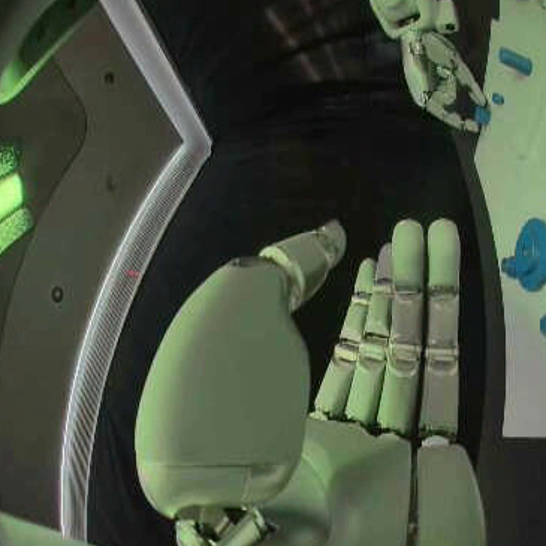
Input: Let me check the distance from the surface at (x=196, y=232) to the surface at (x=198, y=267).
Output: around 0.205 m
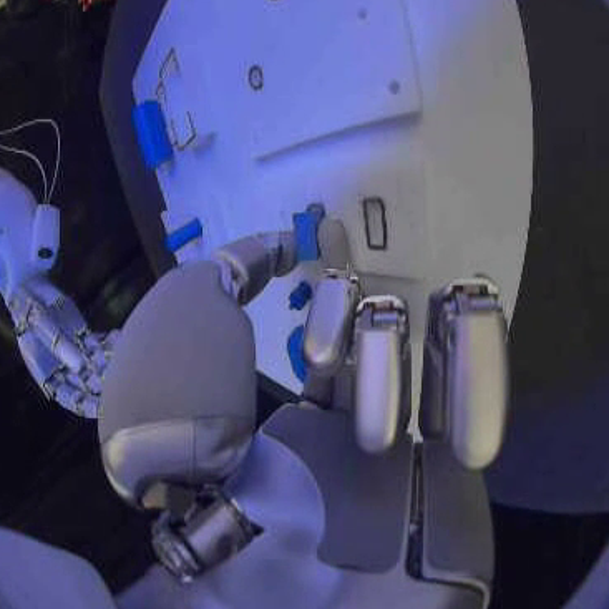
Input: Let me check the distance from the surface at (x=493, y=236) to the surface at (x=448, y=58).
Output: around 0.064 m
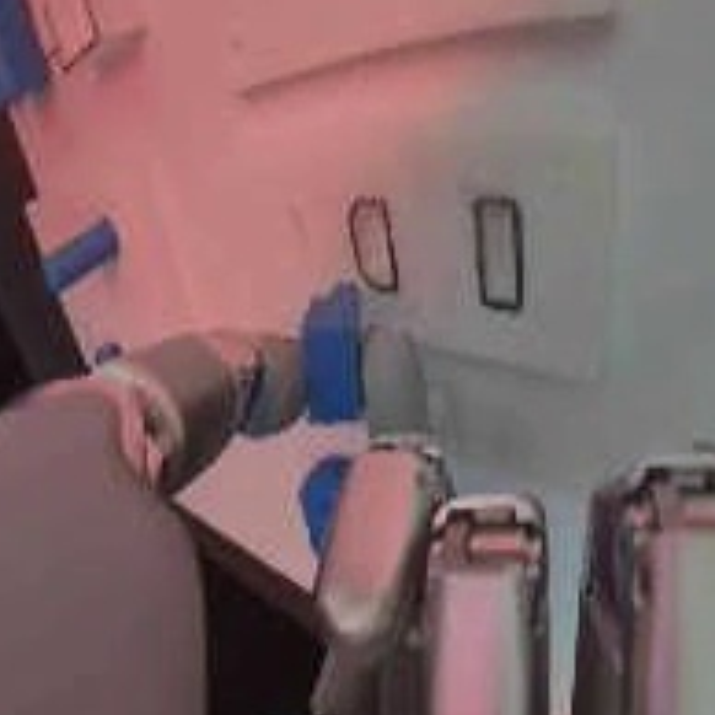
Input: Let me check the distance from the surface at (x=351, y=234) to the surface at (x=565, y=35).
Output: around 0.074 m
